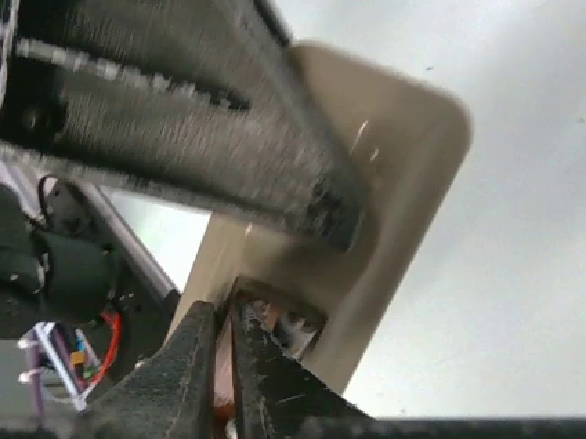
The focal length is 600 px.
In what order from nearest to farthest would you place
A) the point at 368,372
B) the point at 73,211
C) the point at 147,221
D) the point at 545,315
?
the point at 545,315
the point at 368,372
the point at 147,221
the point at 73,211

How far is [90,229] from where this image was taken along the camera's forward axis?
17.64 inches

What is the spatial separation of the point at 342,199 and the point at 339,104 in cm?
2.1

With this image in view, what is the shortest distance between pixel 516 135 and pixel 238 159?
0.707ft

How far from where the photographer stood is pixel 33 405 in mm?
452

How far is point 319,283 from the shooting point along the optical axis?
13.8 cm

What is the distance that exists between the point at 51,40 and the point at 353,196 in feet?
0.23

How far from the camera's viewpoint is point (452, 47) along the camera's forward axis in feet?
1.08

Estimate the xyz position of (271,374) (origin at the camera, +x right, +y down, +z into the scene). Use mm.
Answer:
(-4, 25, 94)

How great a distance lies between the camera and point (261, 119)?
0.12 meters

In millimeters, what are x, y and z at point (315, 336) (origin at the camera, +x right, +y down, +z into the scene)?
(5, 27, 140)

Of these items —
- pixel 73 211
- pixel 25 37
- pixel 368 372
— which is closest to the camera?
pixel 25 37

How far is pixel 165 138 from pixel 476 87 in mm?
232

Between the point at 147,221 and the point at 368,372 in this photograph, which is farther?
the point at 147,221

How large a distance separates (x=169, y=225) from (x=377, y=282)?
299 millimetres

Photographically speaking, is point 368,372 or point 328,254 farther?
point 368,372

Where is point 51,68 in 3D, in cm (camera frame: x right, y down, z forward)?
(-5.1, -3.2, 12.2)

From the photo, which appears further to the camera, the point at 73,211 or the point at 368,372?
the point at 73,211

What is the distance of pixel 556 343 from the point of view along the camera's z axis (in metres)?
0.28

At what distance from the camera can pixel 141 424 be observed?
7.2 centimetres

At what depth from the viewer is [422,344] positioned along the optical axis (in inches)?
12.15

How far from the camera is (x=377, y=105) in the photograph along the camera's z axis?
13.1 centimetres
